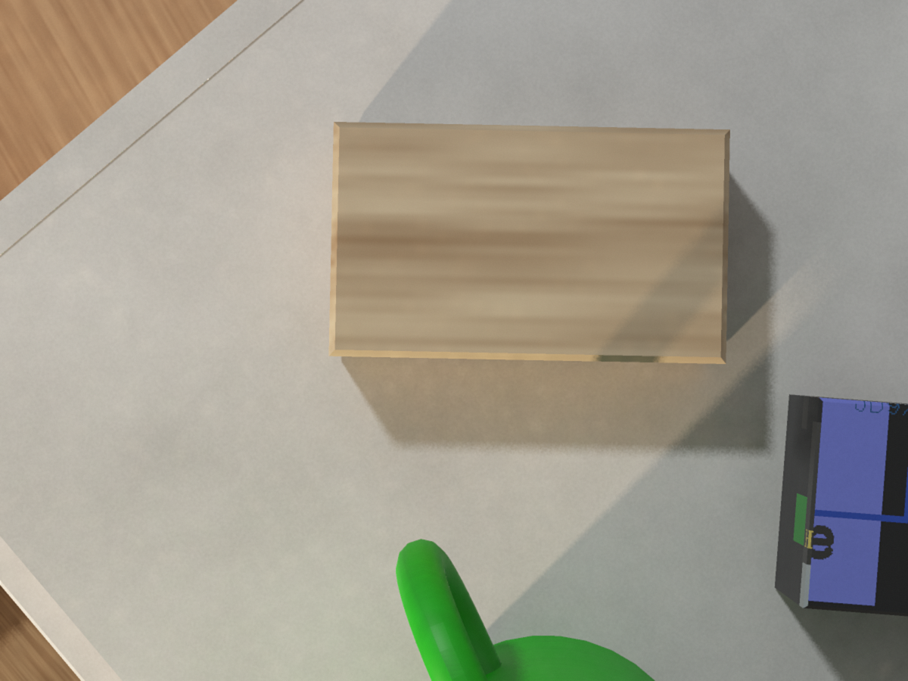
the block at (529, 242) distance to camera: 0.35m
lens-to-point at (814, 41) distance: 0.38m
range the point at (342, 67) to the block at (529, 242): 0.07m
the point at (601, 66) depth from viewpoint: 0.38m
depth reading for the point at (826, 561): 0.34m
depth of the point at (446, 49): 0.38m
